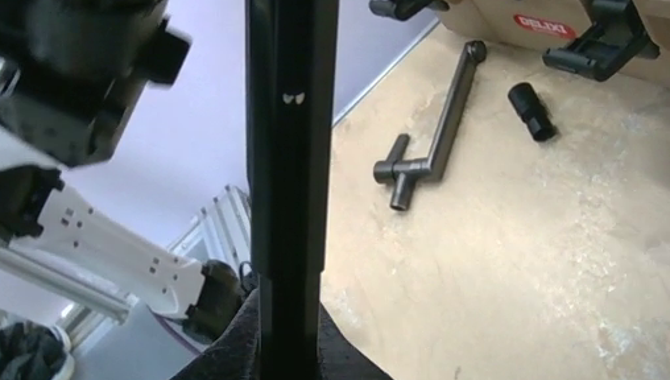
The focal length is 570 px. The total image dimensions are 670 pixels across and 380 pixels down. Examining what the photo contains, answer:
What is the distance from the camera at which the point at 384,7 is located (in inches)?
25.57

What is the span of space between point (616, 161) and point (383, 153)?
0.29 metres

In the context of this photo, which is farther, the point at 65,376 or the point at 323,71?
the point at 65,376

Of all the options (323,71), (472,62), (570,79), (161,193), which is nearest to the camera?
(323,71)

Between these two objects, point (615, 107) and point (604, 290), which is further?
point (615, 107)

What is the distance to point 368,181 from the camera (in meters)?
0.76

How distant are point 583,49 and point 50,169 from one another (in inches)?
17.98

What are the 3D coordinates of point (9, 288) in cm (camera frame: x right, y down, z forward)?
(-61.9, 18.6, 103.4)

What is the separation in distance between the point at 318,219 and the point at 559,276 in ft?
1.62

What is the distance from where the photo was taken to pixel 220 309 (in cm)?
63.5

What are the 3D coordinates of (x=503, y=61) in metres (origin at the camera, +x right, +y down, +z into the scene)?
(0.201, -0.154, 0.718)

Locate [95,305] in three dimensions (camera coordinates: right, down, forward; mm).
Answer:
(-418, 201, 960)

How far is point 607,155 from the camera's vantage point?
1.863ft

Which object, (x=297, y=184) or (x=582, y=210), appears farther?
(x=582, y=210)

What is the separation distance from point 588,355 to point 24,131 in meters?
0.45

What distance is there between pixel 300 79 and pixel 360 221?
2.137 feet

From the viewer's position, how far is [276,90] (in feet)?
0.27

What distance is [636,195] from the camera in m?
0.53

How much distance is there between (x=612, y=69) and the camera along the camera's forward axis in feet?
1.48

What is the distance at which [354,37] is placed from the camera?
0.86 meters

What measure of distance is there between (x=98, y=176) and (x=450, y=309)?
57.5 cm

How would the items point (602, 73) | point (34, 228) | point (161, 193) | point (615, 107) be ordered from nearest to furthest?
point (602, 73) → point (34, 228) → point (615, 107) → point (161, 193)

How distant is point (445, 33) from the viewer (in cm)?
81.8
